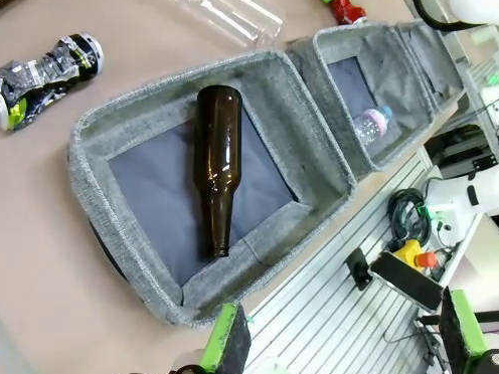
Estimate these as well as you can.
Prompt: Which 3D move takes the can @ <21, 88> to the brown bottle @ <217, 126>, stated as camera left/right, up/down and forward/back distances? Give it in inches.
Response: 7.0 inches right, 0.9 inches down, 4.9 inches forward.

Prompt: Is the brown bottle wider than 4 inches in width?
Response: No.

